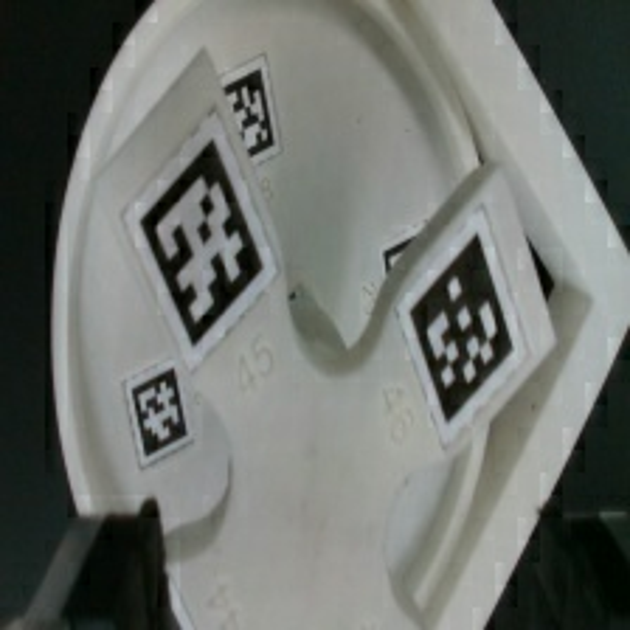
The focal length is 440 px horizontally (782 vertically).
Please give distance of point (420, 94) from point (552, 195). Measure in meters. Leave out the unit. 0.066
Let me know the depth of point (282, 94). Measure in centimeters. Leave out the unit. 20.7
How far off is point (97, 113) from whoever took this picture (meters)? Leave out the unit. 0.188
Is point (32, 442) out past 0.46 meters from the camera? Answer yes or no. No.
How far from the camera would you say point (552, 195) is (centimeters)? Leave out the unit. 20.5
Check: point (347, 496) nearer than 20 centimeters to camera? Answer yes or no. Yes.
